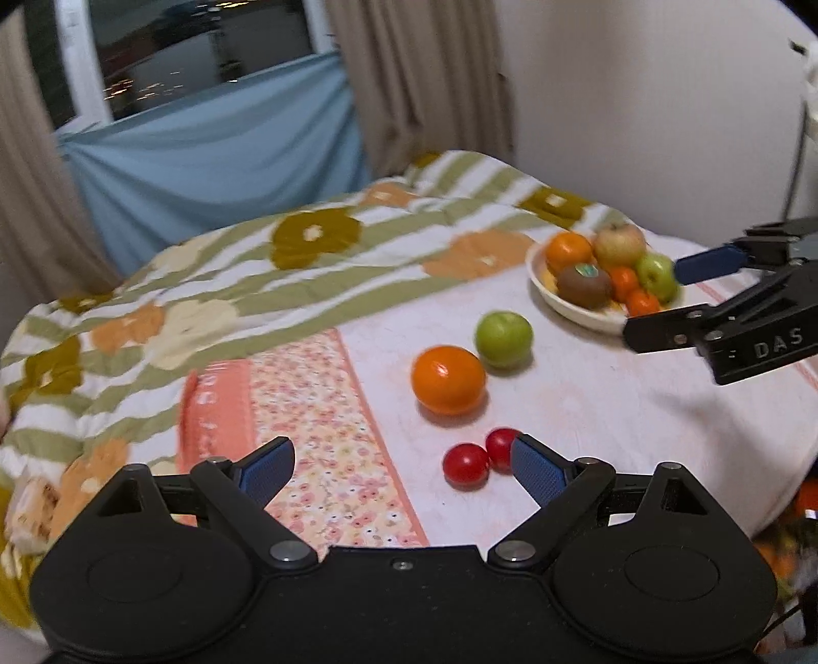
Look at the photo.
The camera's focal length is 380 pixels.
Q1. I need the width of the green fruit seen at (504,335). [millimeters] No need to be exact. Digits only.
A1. 53

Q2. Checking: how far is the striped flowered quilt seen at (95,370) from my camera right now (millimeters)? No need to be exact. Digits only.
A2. 718

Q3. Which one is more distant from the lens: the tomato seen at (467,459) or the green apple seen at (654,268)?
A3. green apple

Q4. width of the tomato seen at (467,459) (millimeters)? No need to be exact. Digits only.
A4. 33

